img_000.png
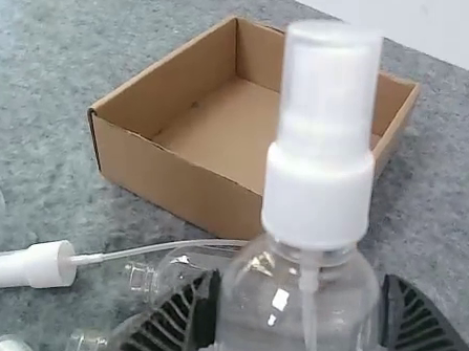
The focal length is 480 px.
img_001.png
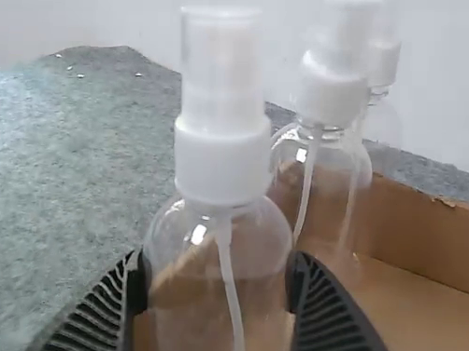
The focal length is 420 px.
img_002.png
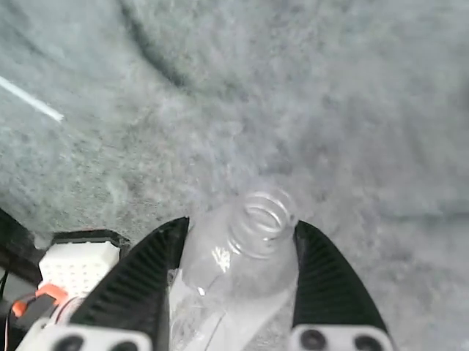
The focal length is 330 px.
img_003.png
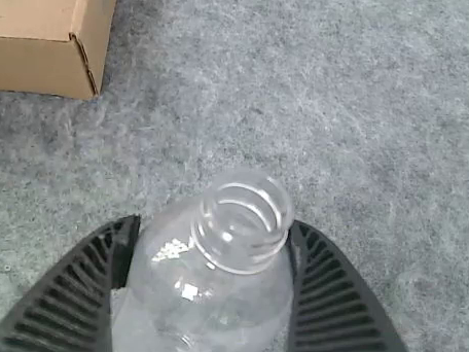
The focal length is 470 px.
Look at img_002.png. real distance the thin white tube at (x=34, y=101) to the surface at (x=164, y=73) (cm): 7.1
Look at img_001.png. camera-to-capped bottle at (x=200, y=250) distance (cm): 11.0
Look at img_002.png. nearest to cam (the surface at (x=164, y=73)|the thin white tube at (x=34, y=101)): surface at (x=164, y=73)
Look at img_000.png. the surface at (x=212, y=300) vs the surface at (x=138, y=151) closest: surface at (x=212, y=300)
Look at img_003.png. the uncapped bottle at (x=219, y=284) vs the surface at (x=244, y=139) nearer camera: uncapped bottle at (x=219, y=284)
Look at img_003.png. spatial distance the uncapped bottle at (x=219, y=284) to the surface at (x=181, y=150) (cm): 9.5
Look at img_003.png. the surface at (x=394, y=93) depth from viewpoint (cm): 23.8
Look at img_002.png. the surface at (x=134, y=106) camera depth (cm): 15.0
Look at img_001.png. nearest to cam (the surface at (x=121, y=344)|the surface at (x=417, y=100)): surface at (x=121, y=344)
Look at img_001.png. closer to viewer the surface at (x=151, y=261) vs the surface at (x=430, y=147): surface at (x=151, y=261)
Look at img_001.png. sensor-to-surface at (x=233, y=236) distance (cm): 11.0
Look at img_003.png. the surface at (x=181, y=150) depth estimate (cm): 21.3
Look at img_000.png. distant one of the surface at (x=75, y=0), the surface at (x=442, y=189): surface at (x=75, y=0)
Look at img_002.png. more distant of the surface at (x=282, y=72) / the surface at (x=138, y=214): surface at (x=138, y=214)
